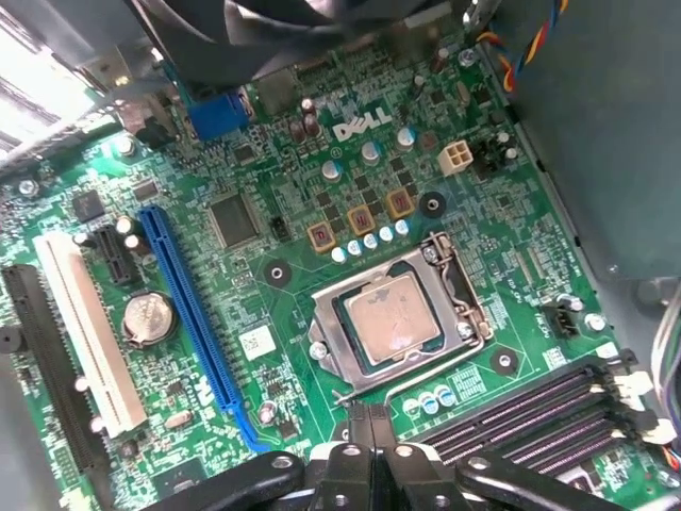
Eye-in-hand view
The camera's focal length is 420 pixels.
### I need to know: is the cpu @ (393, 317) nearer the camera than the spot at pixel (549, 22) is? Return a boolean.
false

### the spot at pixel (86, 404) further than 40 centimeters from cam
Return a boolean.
false

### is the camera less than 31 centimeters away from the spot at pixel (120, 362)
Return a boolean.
true

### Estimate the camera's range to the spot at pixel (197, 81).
12.4 centimeters

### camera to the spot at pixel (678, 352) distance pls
17.2 centimeters

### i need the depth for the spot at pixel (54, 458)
17.6 centimeters

